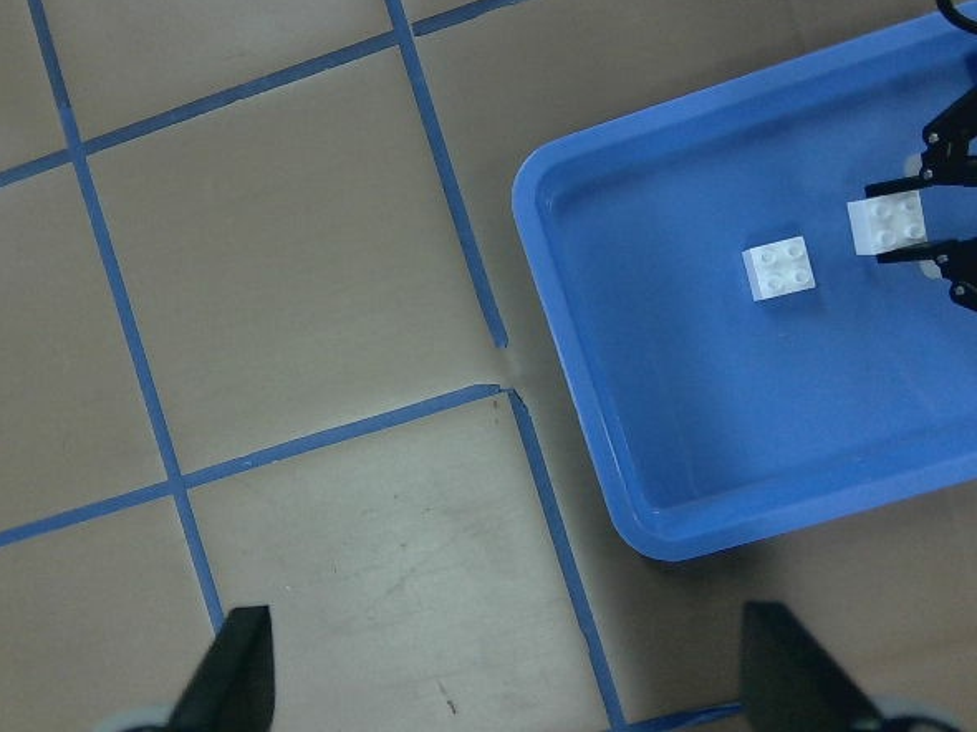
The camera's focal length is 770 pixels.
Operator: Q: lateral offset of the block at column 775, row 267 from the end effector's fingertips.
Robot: The horizontal offset in the image from the tool tip to the block at column 775, row 267 is 18.4 centimeters to the right.
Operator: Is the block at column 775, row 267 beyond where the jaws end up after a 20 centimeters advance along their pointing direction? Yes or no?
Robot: yes
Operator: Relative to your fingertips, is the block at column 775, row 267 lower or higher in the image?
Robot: The block at column 775, row 267 is higher in the image.
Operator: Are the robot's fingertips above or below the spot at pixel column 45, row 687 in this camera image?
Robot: In the camera image, the robot's fingertips are above the spot at pixel column 45, row 687.
